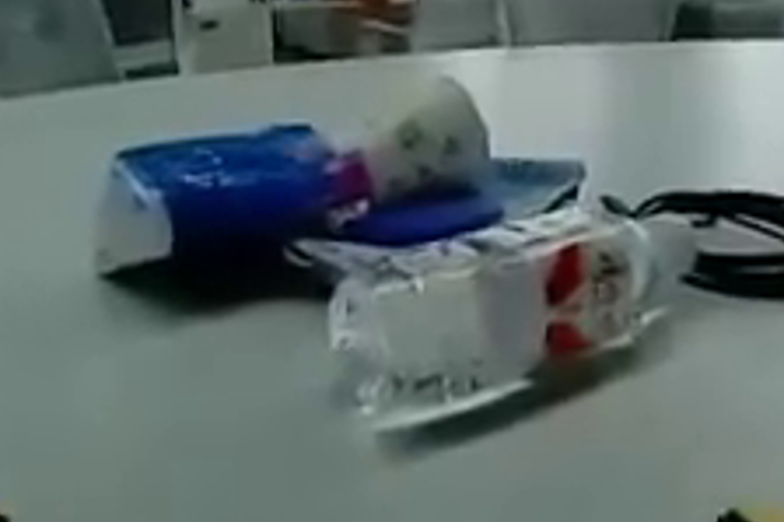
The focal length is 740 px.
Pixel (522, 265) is 0.053 m above the table.
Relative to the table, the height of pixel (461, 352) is 0.025 m.
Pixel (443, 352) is 0.025 m above the table.
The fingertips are 0.077 m off the table.
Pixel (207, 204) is 0.055 m above the table.
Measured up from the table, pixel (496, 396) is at 0.000 m.
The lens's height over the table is 0.160 m.
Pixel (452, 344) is 0.028 m above the table.
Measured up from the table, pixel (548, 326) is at 0.030 m.
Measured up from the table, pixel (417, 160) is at 0.043 m.
